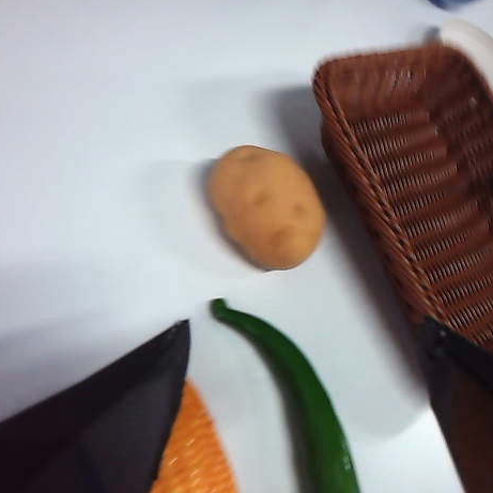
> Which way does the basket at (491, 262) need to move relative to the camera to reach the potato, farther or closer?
closer
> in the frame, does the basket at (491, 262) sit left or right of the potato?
right
